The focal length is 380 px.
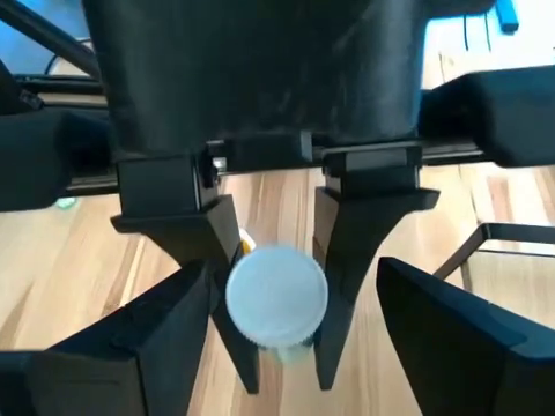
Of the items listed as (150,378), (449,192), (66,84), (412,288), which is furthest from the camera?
(66,84)

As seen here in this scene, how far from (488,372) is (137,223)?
9.1cm

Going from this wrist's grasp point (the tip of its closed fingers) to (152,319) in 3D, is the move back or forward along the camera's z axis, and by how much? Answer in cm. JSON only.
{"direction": "back", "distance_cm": 4.2}

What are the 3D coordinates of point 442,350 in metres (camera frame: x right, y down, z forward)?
(0.033, 0.029, 0.076)

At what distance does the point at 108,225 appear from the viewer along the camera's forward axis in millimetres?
428

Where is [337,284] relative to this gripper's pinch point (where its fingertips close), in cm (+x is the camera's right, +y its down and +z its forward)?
(1.4, 0.7, 1.8)

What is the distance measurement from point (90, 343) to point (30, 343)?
0.386m

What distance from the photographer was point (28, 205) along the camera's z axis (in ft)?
0.317

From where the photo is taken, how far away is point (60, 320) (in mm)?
371

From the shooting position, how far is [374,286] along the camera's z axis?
0.389m

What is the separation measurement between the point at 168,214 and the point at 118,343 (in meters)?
0.053

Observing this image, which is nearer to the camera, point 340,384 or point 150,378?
point 150,378

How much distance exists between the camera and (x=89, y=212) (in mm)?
436

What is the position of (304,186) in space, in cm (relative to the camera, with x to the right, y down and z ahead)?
(3.2, -2.6, 45.3)

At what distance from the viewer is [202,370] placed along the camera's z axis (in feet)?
1.142

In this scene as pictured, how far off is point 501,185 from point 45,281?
1.731 ft

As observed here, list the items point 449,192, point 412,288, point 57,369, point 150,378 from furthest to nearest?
point 449,192
point 412,288
point 150,378
point 57,369

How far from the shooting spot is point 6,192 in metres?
0.095

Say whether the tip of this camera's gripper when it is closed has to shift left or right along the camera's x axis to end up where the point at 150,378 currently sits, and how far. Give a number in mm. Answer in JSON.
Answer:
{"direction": "left", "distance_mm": 28}

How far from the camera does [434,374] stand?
0.259 ft

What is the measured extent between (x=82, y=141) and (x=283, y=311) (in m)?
0.070

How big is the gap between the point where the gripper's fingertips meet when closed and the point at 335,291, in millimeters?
25

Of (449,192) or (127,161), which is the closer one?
(127,161)

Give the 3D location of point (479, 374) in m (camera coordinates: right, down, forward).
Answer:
(0.035, 0.029, 0.065)

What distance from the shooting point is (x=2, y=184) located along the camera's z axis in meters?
0.095

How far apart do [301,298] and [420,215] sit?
1.208 feet

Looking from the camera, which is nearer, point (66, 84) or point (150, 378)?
point (150, 378)
